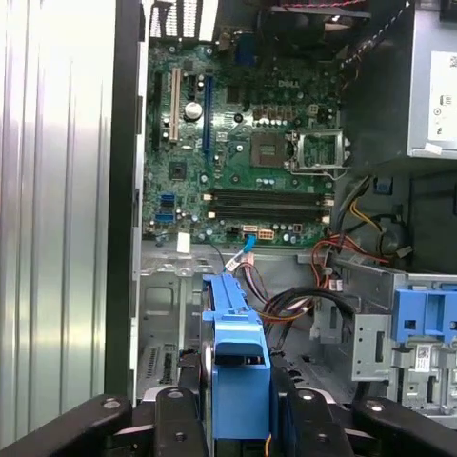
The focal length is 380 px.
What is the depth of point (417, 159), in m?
0.34
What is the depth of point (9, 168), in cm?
46.4
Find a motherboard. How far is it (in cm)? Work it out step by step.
Pixel: (246, 142)
Endpoints: (241, 240), (248, 42)
Span in pixels = sqrt((248 - 241)^2 + (240 - 42)^2) = 198 px
Real span ≈ 23.2 cm
Depth = focal length * real span / span in pixels = 380 * 23.2 / 198 = 44.5 cm
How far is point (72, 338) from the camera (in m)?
0.48
